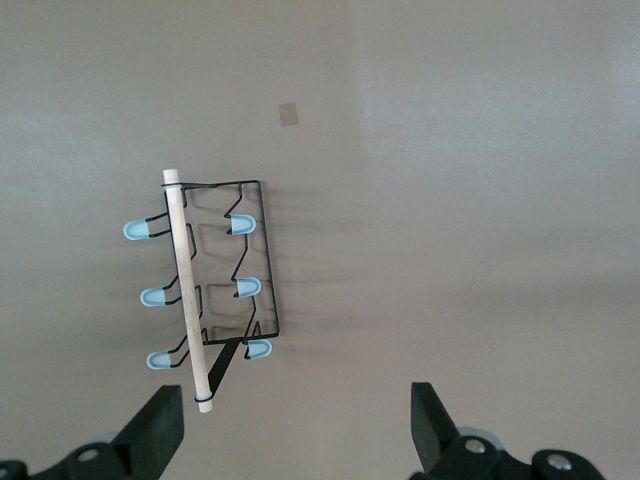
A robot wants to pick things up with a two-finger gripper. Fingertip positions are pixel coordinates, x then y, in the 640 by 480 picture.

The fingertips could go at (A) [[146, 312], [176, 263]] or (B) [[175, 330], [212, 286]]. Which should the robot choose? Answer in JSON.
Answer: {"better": "A", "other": "misses"}

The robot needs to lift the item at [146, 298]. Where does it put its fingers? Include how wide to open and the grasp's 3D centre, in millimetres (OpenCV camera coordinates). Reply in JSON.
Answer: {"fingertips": [[139, 281], [189, 298]], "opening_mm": 58, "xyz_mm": [-178, 52, 435]}

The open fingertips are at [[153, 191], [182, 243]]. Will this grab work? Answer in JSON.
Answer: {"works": false, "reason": "slips"}

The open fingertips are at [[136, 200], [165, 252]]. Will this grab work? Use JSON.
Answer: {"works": true}

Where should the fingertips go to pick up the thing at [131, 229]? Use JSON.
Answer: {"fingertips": [[141, 209], [153, 246]]}

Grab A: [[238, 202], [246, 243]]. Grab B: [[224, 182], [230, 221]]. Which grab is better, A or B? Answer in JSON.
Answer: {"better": "A", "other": "finger_hits_object"}

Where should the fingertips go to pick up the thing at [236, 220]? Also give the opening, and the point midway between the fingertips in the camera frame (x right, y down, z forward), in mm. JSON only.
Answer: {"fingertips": [[244, 204], [249, 239]], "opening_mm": 39, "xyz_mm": [-84, -24, 431]}

